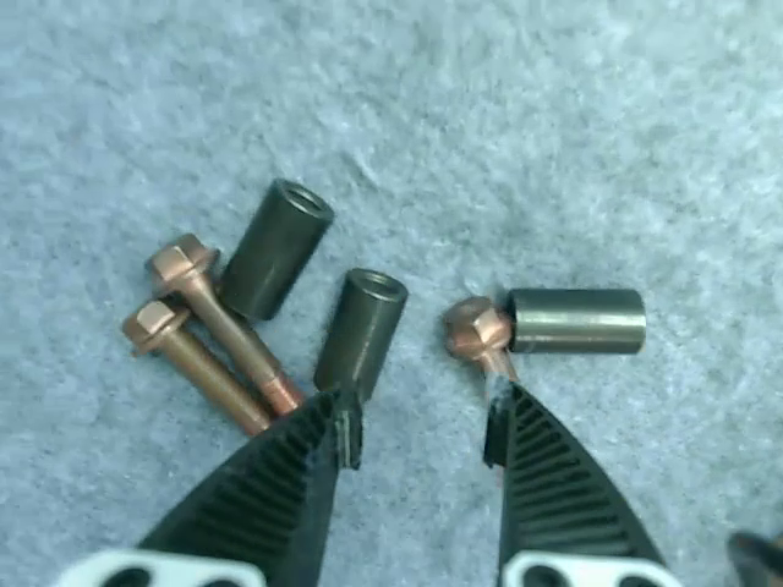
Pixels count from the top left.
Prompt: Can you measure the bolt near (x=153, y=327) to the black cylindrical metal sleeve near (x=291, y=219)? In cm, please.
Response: about 4.9 centimetres

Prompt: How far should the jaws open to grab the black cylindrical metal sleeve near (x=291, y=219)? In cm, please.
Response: about 1.7 centimetres

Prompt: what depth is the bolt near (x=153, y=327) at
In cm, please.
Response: about 14.7 centimetres

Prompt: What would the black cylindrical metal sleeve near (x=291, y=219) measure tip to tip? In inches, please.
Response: about 1.5 inches

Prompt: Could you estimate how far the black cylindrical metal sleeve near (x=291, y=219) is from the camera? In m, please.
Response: about 0.137 metres

